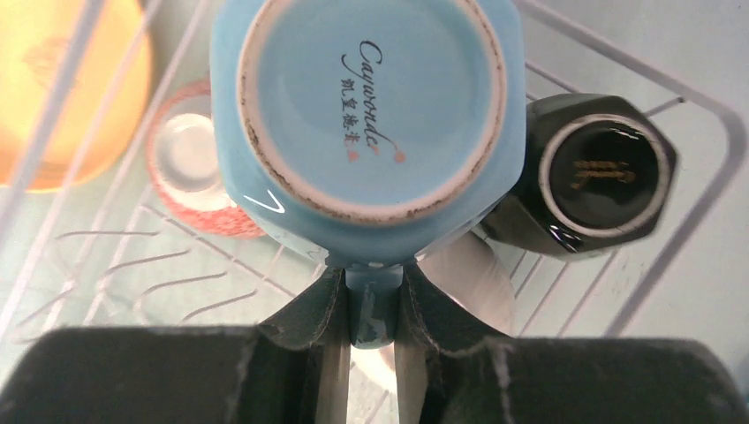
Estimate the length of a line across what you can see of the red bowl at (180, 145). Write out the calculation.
True size ≈ 8.8 cm
Edge pixels: (168, 100), (218, 234)
Size in pixels = √((218 − 168)² + (234 − 100)²) = 143 px
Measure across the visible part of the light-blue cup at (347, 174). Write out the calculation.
True size ≈ 7.2 cm
Edge pixels: (223, 174), (519, 174)
Size in pixels = 519 − 223 = 296 px
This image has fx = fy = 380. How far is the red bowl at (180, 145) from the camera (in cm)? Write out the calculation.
Distance from the camera = focal length × true size ÷ size in pixels = 380 × 8.8 ÷ 143 = 23.4 cm
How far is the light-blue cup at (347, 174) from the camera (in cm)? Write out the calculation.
Distance from the camera = focal length × true size ÷ size in pixels = 380 × 7.2 ÷ 296 = 9.2 cm
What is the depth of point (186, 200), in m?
0.228
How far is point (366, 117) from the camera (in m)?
0.087
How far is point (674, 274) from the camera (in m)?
0.274
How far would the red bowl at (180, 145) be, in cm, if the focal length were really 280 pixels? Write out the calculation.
Distance from the camera = focal length × true size ÷ size in pixels = 280 × 8.8 ÷ 143 = 17.2 cm
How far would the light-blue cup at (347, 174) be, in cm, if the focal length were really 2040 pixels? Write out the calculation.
Distance from the camera = focal length × true size ÷ size in pixels = 2040 × 7.2 ÷ 296 = 49.6 cm
